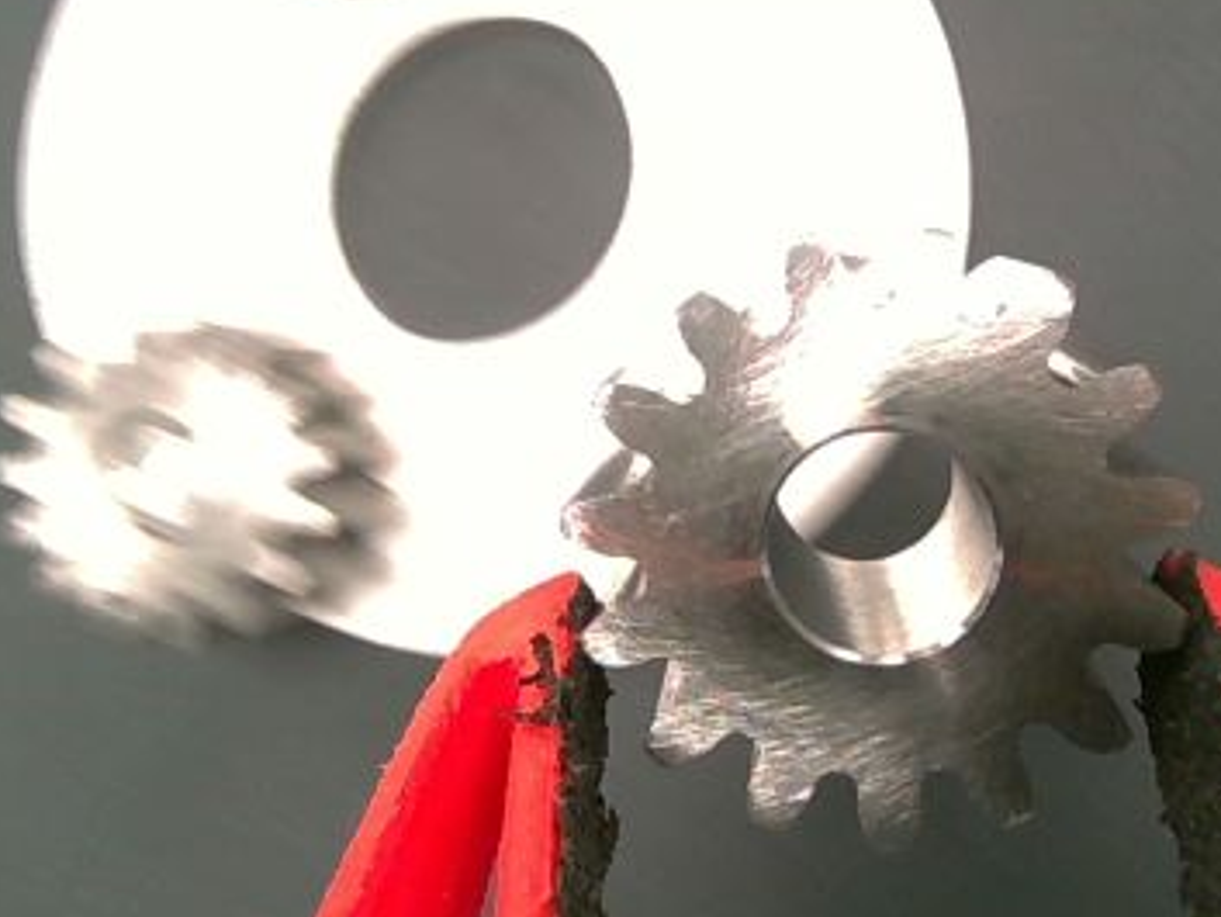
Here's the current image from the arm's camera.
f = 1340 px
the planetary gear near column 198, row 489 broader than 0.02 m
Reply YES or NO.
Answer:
YES
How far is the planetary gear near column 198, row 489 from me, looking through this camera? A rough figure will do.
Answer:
17 cm
